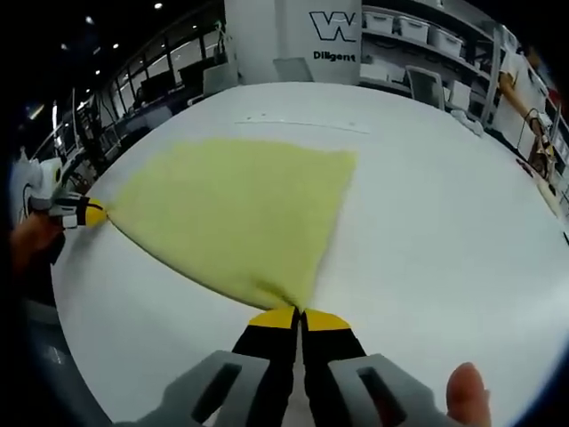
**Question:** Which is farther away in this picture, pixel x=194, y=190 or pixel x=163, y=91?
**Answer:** Pixel x=163, y=91.

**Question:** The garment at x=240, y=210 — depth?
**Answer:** 17.7 cm.

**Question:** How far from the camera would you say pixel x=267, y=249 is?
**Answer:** 14.8 cm.

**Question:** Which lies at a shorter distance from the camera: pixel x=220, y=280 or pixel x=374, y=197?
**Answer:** Pixel x=220, y=280.

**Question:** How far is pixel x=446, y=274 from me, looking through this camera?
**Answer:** 12.5 cm.

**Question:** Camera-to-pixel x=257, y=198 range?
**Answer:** 18.6 cm.

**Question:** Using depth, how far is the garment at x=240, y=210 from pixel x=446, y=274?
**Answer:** 20.6 cm.

